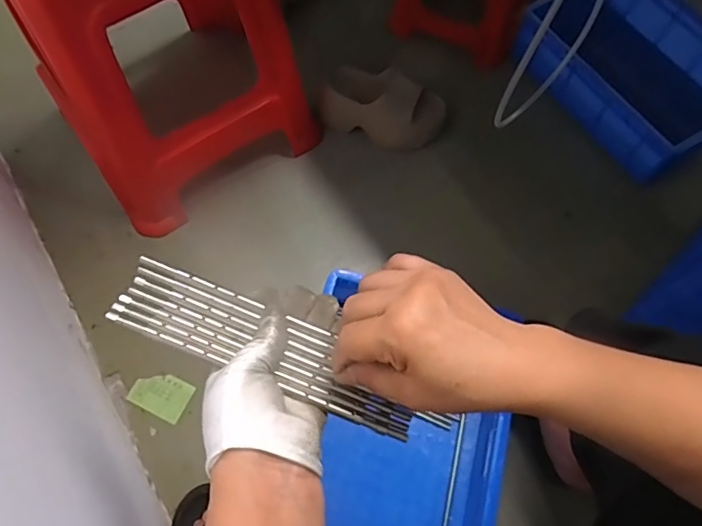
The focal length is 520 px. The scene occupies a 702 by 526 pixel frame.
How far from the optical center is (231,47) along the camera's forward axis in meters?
1.151

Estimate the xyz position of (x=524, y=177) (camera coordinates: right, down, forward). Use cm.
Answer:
(31.6, -15.4, 94.7)

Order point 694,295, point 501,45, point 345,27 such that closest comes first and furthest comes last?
point 694,295, point 501,45, point 345,27

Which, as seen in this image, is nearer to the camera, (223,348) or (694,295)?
(223,348)

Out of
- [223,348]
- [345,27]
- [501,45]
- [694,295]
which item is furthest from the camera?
[345,27]

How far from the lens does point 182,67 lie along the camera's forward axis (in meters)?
1.146

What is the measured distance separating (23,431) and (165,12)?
0.902 meters

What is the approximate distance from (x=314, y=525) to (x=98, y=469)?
0.451 meters

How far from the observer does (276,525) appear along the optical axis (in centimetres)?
27.1

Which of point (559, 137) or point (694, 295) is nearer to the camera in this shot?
point (694, 295)

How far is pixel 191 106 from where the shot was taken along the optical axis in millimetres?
1193

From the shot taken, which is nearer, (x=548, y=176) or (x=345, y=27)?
(x=548, y=176)

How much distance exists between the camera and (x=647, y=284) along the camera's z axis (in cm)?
84.8

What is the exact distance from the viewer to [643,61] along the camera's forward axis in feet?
3.406

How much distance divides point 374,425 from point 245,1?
0.615 metres

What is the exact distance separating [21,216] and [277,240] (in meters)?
0.442

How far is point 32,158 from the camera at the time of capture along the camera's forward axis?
98.2 cm

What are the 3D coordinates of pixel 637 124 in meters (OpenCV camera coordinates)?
(0.501, -0.242, 0.917)

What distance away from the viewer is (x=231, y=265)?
2.980 feet

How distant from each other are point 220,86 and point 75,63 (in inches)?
23.30

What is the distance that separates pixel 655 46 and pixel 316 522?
1274mm

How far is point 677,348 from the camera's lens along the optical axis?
1.354ft

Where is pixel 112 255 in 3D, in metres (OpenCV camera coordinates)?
(-0.416, -0.013, 0.891)
